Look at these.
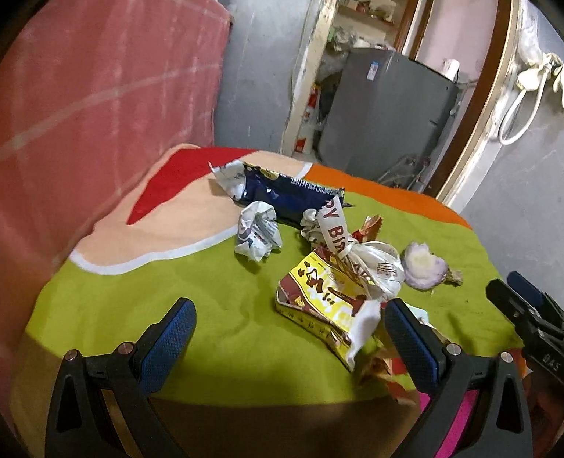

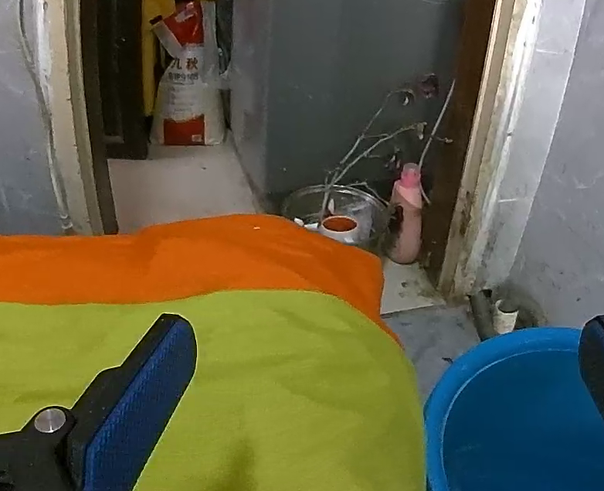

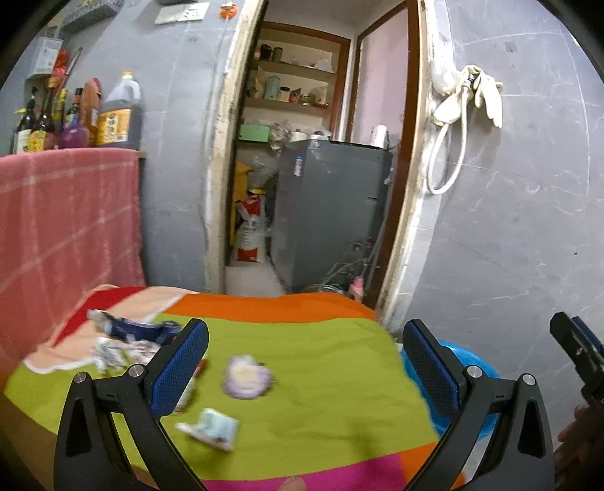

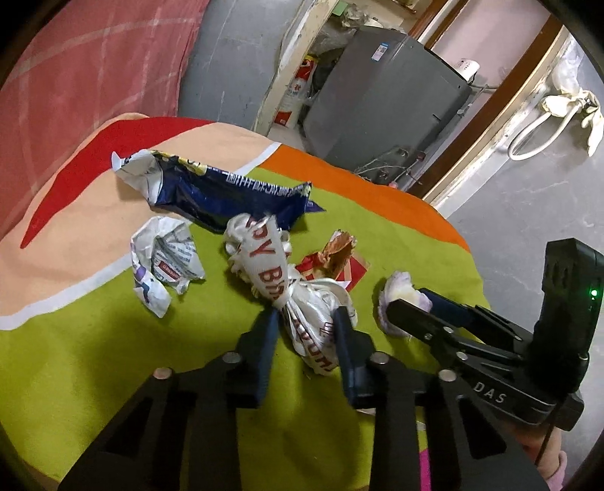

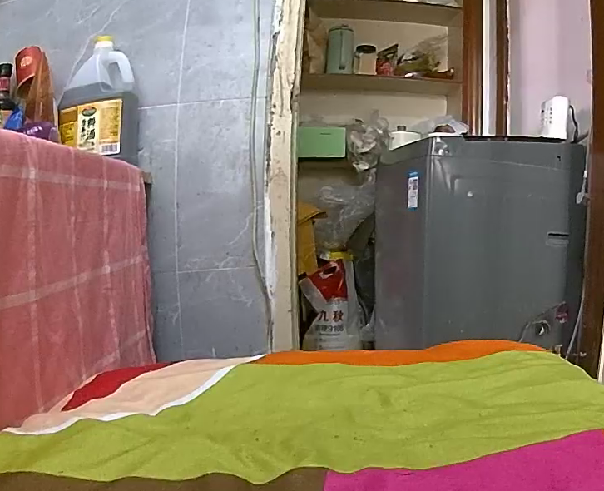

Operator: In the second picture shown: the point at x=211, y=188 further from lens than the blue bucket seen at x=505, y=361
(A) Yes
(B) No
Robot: (A) Yes
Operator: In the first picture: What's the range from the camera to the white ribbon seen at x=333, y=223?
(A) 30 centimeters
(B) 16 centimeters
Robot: (B) 16 centimeters
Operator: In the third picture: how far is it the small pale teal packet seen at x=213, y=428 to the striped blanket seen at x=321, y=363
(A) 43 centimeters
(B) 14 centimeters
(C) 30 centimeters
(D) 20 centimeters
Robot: (B) 14 centimeters
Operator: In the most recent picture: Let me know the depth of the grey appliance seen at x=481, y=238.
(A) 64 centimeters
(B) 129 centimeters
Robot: (B) 129 centimeters
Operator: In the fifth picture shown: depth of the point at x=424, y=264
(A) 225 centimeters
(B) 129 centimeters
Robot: (B) 129 centimeters
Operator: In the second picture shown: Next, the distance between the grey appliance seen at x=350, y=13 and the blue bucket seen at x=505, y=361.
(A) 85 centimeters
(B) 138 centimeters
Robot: (A) 85 centimeters
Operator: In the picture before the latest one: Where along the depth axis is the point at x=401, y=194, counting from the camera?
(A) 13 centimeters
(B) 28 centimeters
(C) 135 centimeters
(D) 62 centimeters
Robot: (B) 28 centimeters
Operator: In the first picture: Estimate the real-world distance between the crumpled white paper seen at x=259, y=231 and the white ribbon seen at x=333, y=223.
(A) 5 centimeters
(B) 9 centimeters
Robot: (A) 5 centimeters
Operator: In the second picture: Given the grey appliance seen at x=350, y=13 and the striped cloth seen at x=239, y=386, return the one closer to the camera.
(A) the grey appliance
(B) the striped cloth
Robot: (B) the striped cloth
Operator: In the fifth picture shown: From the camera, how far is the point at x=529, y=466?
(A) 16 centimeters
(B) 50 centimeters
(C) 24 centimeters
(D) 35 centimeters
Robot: (C) 24 centimeters
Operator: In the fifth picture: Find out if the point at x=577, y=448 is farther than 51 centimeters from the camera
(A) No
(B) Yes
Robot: (A) No
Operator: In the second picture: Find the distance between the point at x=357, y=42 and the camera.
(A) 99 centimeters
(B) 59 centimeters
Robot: (A) 99 centimeters
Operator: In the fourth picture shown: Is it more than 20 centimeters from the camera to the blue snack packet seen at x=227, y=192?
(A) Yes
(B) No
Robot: (B) No
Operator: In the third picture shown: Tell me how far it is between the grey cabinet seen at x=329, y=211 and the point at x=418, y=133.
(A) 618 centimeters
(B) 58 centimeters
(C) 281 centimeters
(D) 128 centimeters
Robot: (B) 58 centimeters
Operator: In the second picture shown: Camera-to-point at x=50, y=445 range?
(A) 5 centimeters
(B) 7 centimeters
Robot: (B) 7 centimeters
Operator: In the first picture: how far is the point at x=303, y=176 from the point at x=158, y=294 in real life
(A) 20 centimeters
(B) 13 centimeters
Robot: (A) 20 centimeters
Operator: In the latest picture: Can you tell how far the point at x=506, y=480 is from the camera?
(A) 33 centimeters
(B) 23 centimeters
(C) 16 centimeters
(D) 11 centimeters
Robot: (B) 23 centimeters
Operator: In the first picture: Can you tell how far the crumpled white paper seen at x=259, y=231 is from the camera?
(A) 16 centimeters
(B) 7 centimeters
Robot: (A) 16 centimeters
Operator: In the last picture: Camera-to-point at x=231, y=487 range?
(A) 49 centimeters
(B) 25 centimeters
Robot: (B) 25 centimeters
